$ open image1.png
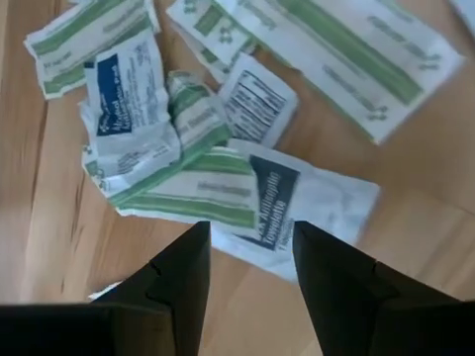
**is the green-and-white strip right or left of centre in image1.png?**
right

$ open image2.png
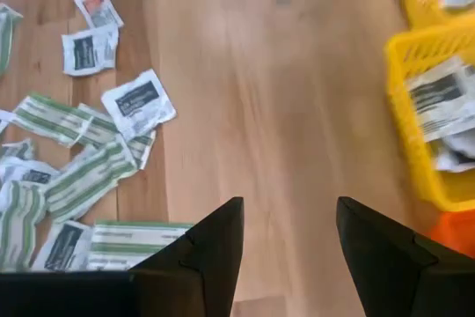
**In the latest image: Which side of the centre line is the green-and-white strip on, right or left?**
left

